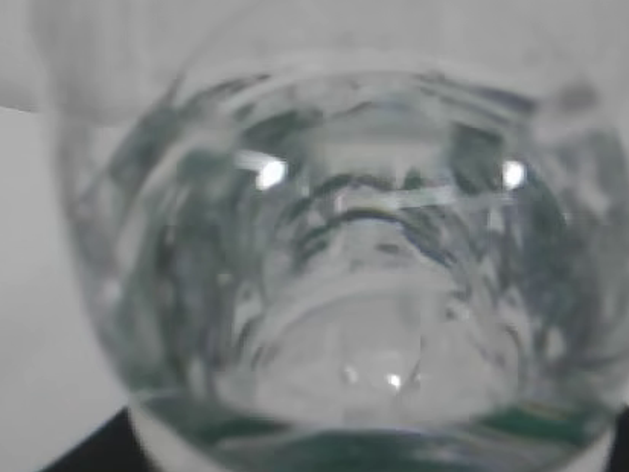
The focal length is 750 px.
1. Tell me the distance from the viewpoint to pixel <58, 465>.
~3.1 in
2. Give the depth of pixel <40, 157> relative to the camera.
~22.4 in
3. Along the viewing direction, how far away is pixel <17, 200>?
~20.2 in
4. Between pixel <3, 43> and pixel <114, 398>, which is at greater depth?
Pixel <3, 43>
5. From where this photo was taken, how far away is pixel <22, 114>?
~25.0 in
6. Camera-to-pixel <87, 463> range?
~3.1 in
